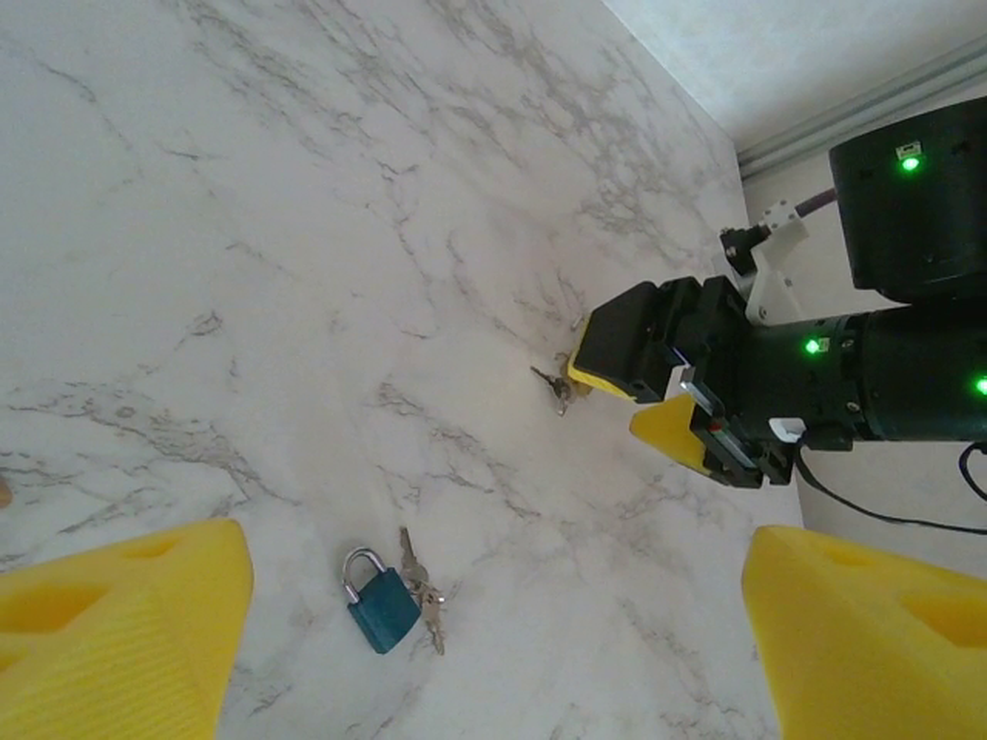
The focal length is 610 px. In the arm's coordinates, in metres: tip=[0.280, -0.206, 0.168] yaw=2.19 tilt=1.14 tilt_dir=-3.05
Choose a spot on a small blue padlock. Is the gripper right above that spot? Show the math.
Small blue padlock: pixel (381, 606)
Spot straight below the gripper: (145, 577)
Offset right in the picture ≈ 0.087 m
Offset up in the picture ≈ -0.007 m
Picture right, in the arm's axes = (cos(yaw), sin(yaw)) = (cos(2.19), sin(2.19)) = (-0.580, 0.814)
Picture up, in the arm's axes = (-sin(yaw), cos(yaw)) = (-0.814, -0.580)
Move = offset right × picture right + offset up × picture up = 0.087 × (-0.580, 0.814) + (-0.007) × (-0.814, -0.580) = (-0.045, 0.075) m
Target = tip + move = (0.280, -0.206) + (-0.045, 0.075) = (0.235, -0.131) m
Length of the move = √((-0.045)² + 0.075²) = 0.087 m
Lined up (within 0.02 m)? 0.087 ≥ 0.02, so no
